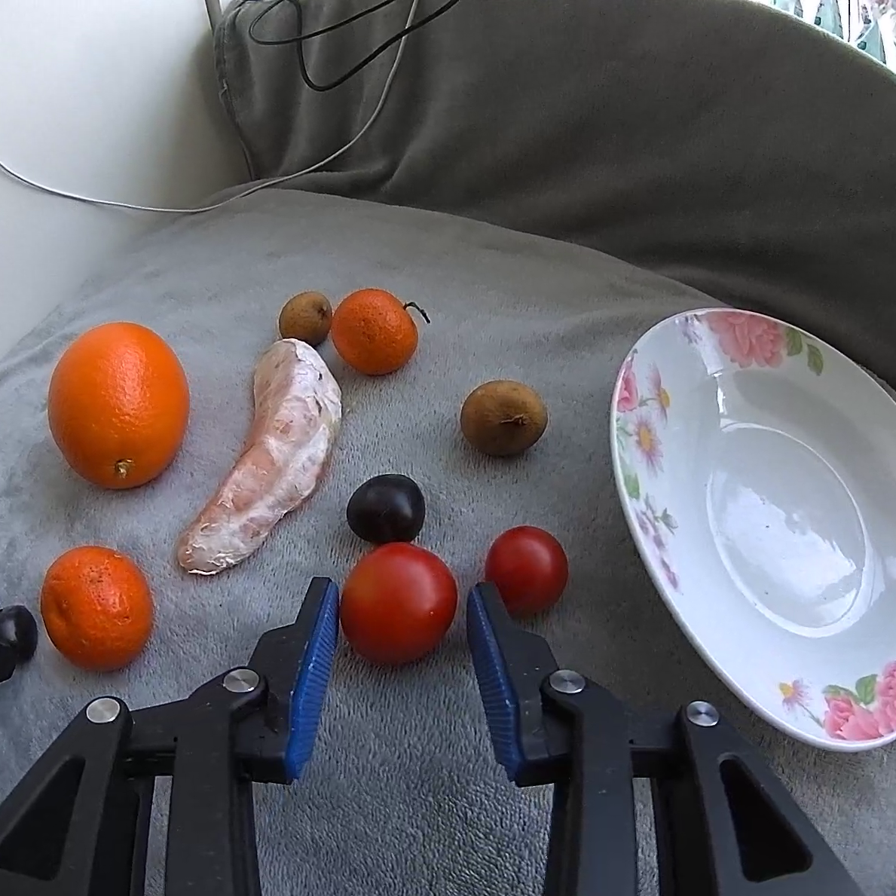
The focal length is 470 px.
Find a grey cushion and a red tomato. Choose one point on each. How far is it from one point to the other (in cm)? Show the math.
Grey cushion: pixel (723, 148), depth ≈ 16.1 cm
Red tomato: pixel (400, 593), depth ≈ 10.8 cm
Offset in the image plane ≈ 27.9 cm
Depth offset = 16.1 - 10.8 = 5.3 cm
Total distance = √(offset in the image plane² + depth offset²) = √(27.9² + 5.3²) = 28.4 cm
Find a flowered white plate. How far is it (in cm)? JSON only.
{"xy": [790, 512], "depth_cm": 12.9}
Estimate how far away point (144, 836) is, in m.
0.052
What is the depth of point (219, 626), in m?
0.132
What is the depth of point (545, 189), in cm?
25.6
